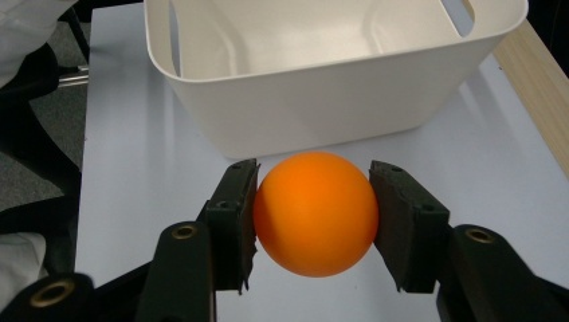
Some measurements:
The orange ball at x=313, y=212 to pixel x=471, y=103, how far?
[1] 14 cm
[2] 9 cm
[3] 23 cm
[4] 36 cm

[4]

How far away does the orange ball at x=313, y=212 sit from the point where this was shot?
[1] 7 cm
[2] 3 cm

[1]

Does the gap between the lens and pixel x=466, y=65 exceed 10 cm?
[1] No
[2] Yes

[2]

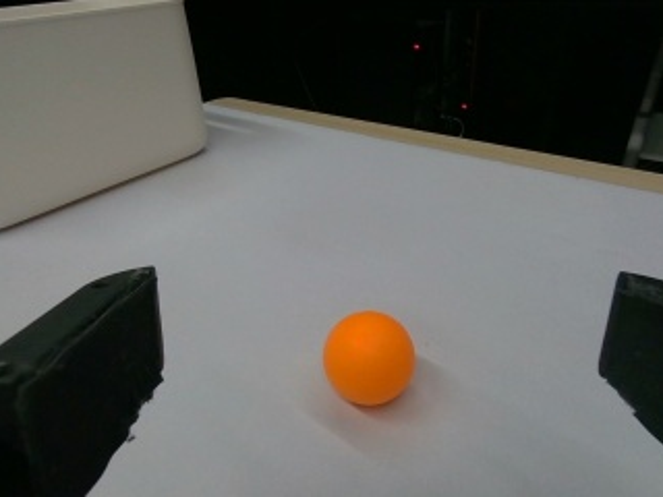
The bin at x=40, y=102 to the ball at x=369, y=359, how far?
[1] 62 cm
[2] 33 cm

[2]

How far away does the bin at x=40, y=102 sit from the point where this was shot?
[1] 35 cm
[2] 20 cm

[1]

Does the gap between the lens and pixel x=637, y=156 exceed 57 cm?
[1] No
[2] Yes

[2]

